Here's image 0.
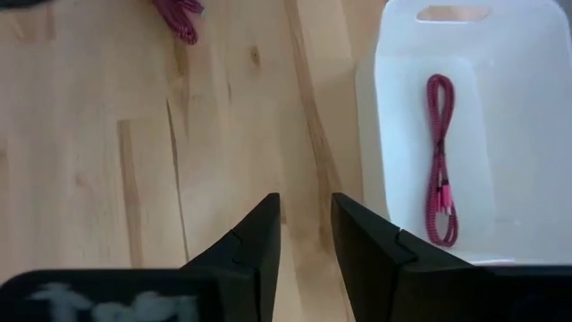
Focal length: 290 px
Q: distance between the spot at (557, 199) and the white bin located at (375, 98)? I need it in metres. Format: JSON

{"result_m": 0.157}

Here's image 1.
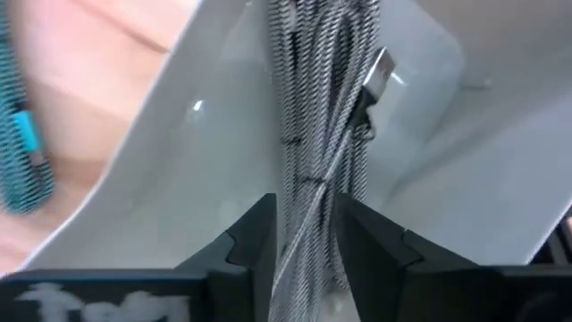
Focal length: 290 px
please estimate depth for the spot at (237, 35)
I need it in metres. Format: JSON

{"result_m": 0.148}

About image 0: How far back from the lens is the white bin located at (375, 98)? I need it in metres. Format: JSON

{"result_m": 0.218}

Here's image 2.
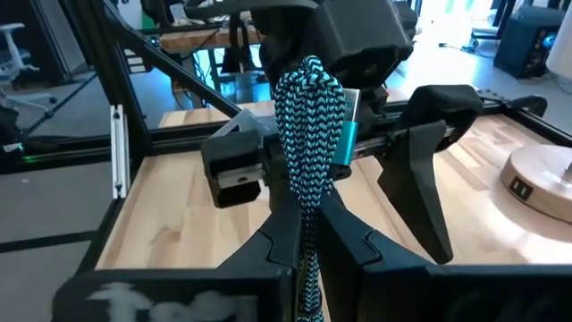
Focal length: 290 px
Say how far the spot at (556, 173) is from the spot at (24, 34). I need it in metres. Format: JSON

{"result_m": 4.278}

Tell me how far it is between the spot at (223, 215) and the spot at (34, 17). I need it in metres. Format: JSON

{"result_m": 3.904}

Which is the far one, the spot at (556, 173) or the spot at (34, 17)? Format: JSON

{"result": "spot at (34, 17)"}

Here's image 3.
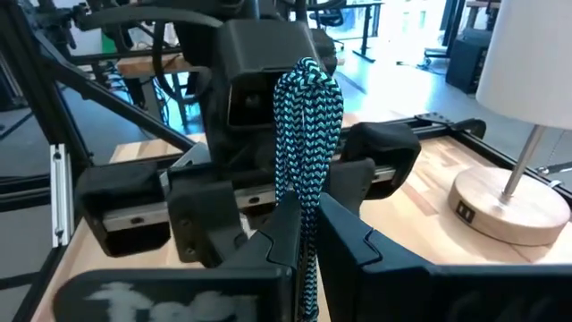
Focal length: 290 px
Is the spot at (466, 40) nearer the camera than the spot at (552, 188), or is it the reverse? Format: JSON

{"result": "spot at (552, 188)"}

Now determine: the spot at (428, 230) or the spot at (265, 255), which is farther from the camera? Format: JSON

{"result": "spot at (428, 230)"}

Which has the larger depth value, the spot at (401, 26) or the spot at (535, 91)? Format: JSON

{"result": "spot at (401, 26)"}

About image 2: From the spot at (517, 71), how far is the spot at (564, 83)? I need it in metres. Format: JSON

{"result_m": 0.381}

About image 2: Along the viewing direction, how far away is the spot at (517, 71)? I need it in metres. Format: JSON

{"result_m": 2.838}

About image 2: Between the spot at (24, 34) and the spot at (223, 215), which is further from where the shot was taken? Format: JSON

{"result": "spot at (24, 34)"}

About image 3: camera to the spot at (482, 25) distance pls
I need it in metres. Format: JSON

{"result_m": 3.183}

